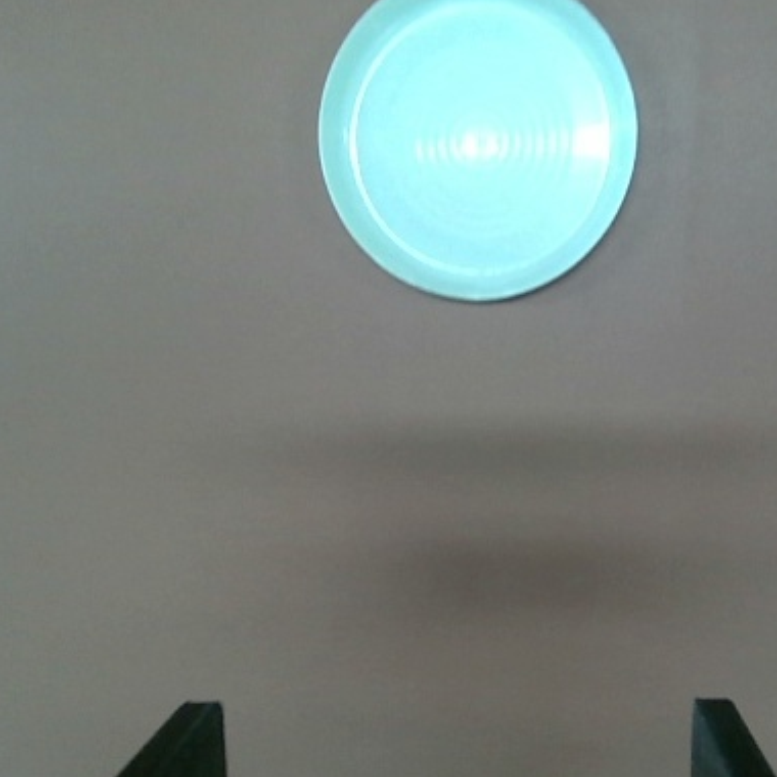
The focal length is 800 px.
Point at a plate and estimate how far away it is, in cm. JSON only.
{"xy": [477, 127], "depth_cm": 46.7}
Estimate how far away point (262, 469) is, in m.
0.516
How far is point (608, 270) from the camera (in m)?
0.479
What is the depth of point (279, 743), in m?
0.553
